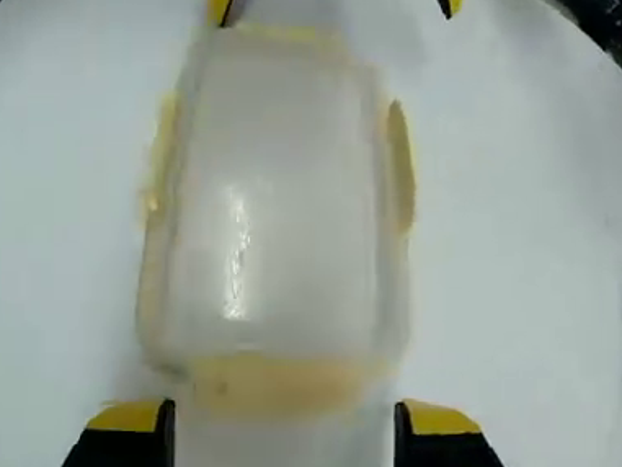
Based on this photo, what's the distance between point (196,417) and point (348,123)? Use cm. Around 15.5cm
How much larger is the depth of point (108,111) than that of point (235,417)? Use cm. Around 2.5cm
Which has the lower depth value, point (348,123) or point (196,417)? Point (196,417)
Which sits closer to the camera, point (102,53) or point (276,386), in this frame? Point (276,386)
